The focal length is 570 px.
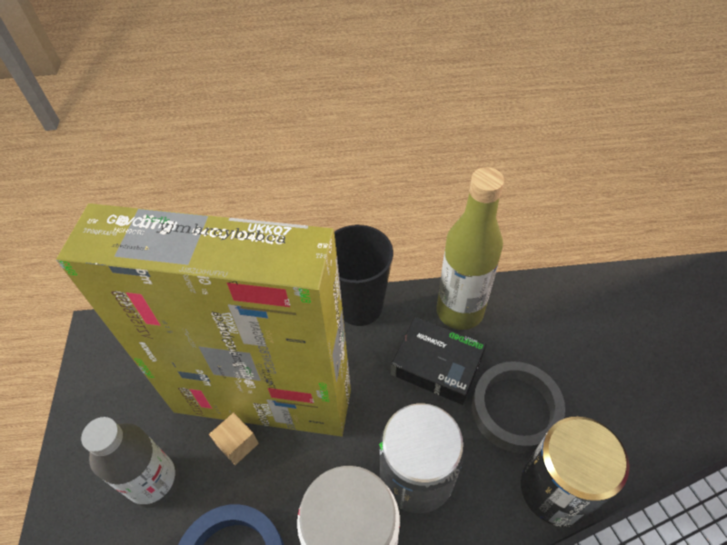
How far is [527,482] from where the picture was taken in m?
0.57

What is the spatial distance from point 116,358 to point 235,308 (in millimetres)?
341

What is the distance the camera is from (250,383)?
0.55 meters

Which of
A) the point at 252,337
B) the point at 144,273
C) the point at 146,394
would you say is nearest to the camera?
the point at 144,273

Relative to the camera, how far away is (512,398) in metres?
0.65

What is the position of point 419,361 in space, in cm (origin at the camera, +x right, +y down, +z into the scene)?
(6.4, 10.1, 65.3)

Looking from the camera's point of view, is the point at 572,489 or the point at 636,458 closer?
the point at 572,489

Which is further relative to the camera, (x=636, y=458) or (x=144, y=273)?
(x=636, y=458)

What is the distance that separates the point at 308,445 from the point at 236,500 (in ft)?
0.30

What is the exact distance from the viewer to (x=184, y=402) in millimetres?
622

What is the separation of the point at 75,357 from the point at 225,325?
0.34 m

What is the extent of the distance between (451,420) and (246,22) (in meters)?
2.35

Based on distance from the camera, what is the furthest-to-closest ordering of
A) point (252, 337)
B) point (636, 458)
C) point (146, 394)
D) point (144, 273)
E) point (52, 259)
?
point (52, 259), point (146, 394), point (636, 458), point (252, 337), point (144, 273)

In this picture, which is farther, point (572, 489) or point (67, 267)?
point (572, 489)

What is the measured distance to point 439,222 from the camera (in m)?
1.78

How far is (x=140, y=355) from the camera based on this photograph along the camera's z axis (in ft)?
1.76

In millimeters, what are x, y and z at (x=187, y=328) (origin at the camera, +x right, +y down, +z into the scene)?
(-145, 46, 474)

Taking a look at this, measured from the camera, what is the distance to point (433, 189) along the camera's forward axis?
1.86m

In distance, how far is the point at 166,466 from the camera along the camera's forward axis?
576mm

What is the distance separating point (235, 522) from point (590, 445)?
0.35 metres

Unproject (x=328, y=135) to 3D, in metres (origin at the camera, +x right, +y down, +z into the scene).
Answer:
(-0.123, -0.483, 2.025)

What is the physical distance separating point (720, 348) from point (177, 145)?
5.887ft

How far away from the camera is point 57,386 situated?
2.222 ft
